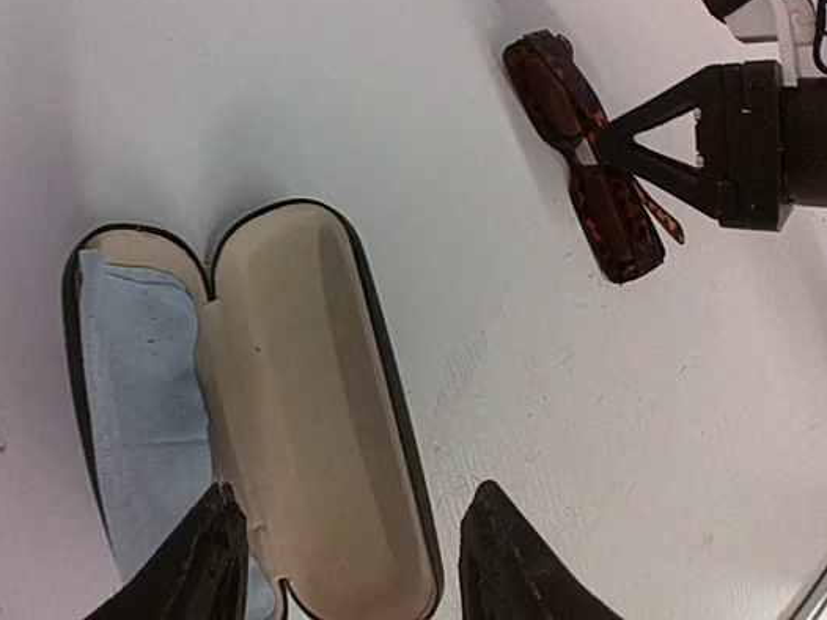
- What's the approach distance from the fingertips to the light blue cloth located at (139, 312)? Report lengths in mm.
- That'd be 87 mm.
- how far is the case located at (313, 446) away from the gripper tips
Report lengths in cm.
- Distance is 9.6 cm.
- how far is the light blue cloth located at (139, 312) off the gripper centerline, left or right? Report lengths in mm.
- Around 77 mm left.
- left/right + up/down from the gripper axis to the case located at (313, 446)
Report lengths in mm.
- Move the gripper 16 mm left and 61 mm down.
